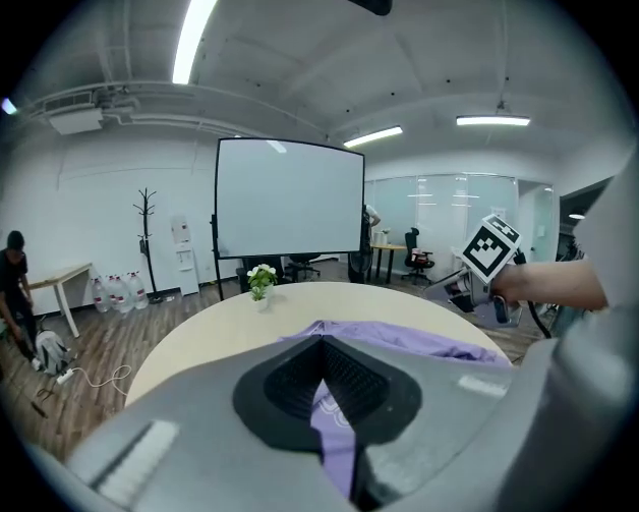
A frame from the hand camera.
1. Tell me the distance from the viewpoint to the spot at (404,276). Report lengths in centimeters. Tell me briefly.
The distance from the camera to the spot at (404,276) is 315.9 centimeters.
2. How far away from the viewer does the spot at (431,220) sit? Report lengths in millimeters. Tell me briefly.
Seen from the camera, the spot at (431,220) lies at a depth of 2903 millimeters.
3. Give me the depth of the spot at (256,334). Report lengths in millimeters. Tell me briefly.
From where the picture was taken, the spot at (256,334) is about 397 millimeters away.
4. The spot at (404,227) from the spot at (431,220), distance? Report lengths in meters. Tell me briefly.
The Euclidean distance from the spot at (404,227) to the spot at (431,220) measures 0.648 meters.
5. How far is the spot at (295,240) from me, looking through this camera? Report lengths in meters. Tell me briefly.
In this image, the depth of the spot at (295,240) is roughly 1.186 meters.
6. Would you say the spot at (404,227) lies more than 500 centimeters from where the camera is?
no
